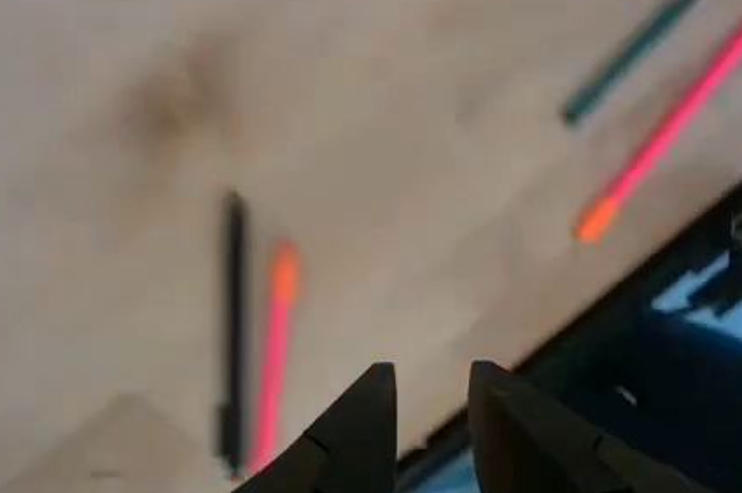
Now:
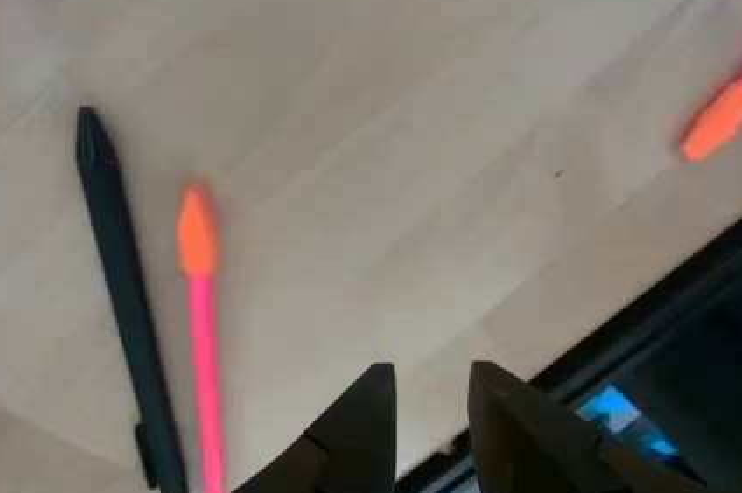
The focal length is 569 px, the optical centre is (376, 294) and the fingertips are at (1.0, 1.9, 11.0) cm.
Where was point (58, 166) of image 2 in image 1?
[206, 231]
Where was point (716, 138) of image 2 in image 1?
[598, 231]
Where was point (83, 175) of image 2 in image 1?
[225, 237]
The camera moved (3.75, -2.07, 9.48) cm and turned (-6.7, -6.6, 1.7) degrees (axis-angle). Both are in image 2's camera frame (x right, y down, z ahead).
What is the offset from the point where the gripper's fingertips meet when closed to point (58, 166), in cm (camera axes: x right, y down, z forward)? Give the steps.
Same point in image 1: (206, 231)
Lens distortion: small
Without the rotation = (206, 231) rotated by (6.7, 6.6, -1.7) degrees = (270, 169)
Shift in x = 270 - 58 = 212 px
Pixels from centre = 270 - 376 = -106 px
Depth = (focal length * move right - pixels from centre * move ahead) / shift = (569 * 3.75 - (-106) * 9.48) / 212 = (2133.75 - (-1004.88)) / 212 = 3138.63 / 212 = 14.8 cm
Right of the camera = (x - centre x) * depth / focal length = (58 - 376) * 14.8 / 569 = -8.3 cm
Down from the camera = (y - centre y) * depth / focal length = (166 - 294) * 14.8 / 569 = -3.3 cm
Offset = (right, down, depth) - fingertips = (-8.3, -3.3, 14.8) - (1.0, 1.9, 11.0) = (-9.3, -5.2, 3.8) cm
Between the fingers? no
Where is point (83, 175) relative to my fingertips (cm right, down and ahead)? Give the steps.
Same point in image 1: (225, 237)
Lens distortion: small
Without the rotation = (225, 237) rotated by (6.7, 6.6, -1.7) degrees = (289, 174)
Shift in x = 289 - 83 = 206 px
Pixels from centre = 289 - 376 = -87 px
Depth = (focal length * move right - pixels from centre * move ahead) / shift = (569 * 3.75 - (-87) * 9.48) / 206 = (2133.75 - (-824.76)) / 206 = 2958.51 / 206 = 14.4 cm
Right of the camera = (x - centre x) * depth / focal length = (83 - 376) * 14.4 / 569 = -7.4 cm
Down from the camera = (y - centre y) * depth / focal length = (175 - 294) * 14.4 / 569 = -3.0 cm
Offset = (right, down, depth) - fingertips = (-7.4, -3.0, 14.4) - (1.0, 1.9, 11.0) = (-8.4, -4.9, 3.4) cm
Between the fingers? no
